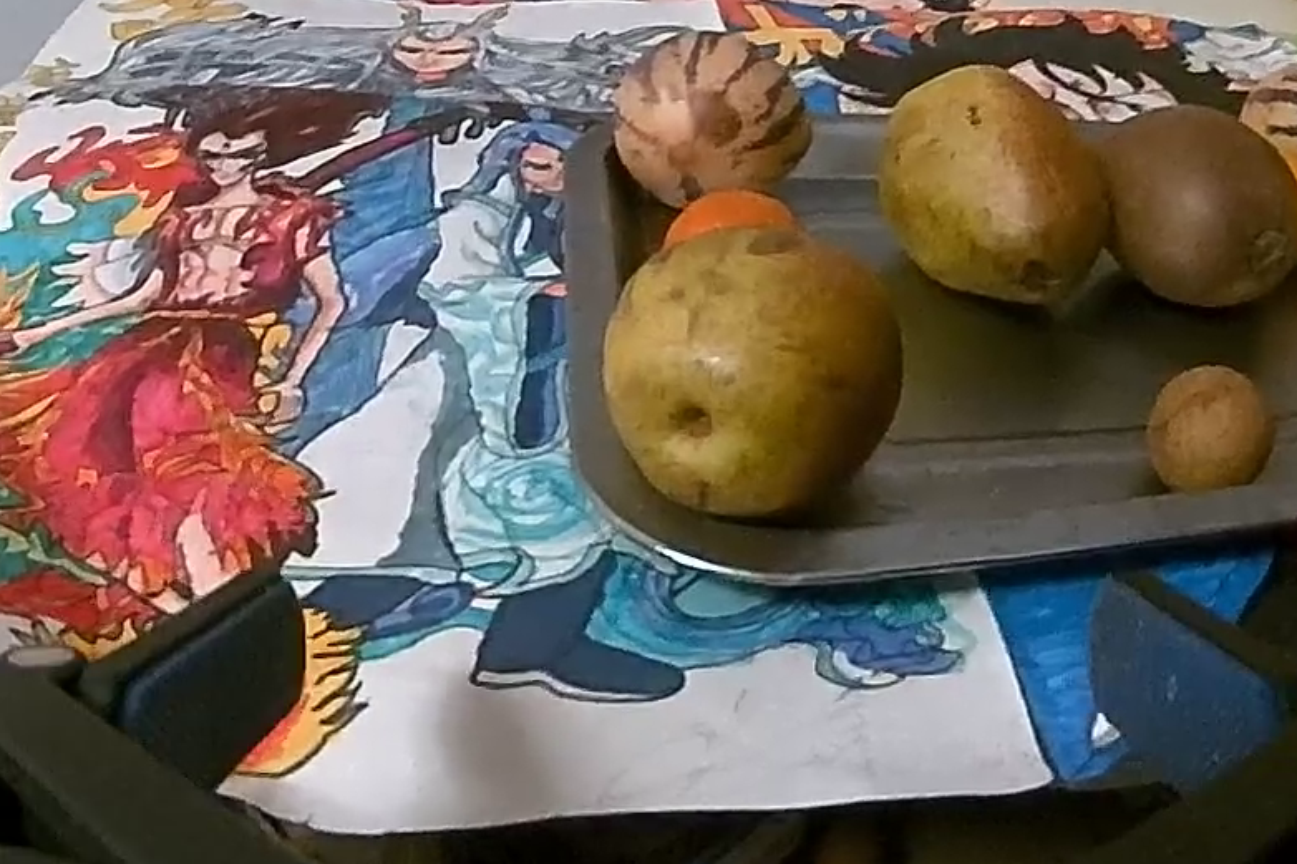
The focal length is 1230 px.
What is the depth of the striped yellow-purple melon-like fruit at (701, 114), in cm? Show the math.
Real size ≈ 5.0 cm
Opposite edges: (616, 131), (799, 96)
Apparent size = √((799 − 616)² + (131 − 96)²) = 186 px
Distance = focal length × real size / apparent size = 1230 × 5.0 / 186 = 33.1 cm
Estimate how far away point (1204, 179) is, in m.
0.286
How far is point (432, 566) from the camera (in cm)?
21.3
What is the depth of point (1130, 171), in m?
0.295
